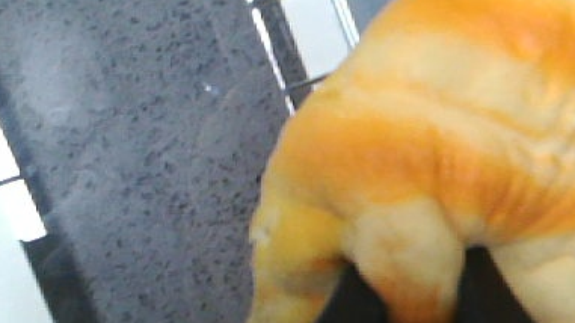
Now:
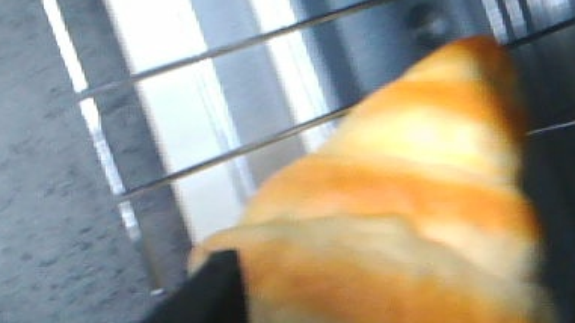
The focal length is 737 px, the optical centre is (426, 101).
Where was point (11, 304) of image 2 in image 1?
[123, 59]
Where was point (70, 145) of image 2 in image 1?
out of view
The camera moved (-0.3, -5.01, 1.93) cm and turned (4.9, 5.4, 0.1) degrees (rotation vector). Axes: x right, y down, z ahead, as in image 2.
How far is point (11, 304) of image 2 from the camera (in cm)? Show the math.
Same point in image 1: (123, 59)
Lens distortion: small
Corrected for the turn = (123, 59) rotated by (-4.9, -5.4, -0.1) degrees = (39, 122)
Disparity in y = 122 - 304 = -182 px
Pixels from centre = 122 - 101 = 21 px
Depth = (focal length * move down - pixels from centre * move ahead) / disparity = (737 * (-5.01) - 21 * 1.93) / (-182) = (-3692.37 - 40.53) / (-182) = -3732.9 / (-182) = 20.5 cm
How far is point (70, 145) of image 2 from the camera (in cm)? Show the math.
Same point in image 1: out of view, so can't triangulate
Depth by eye ≈ 22.2 cm
